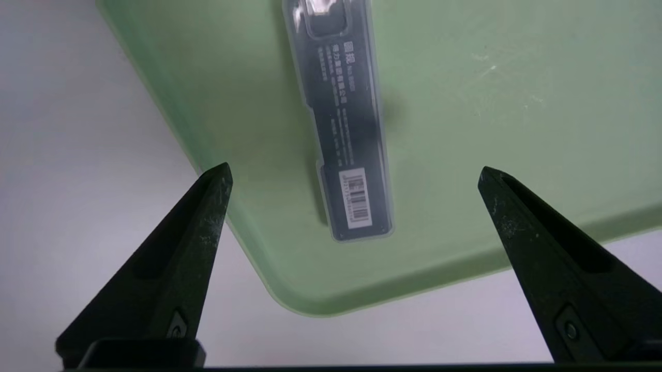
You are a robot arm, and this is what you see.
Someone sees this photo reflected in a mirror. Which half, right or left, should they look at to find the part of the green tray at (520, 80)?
left
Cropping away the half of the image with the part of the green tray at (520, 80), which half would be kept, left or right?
left
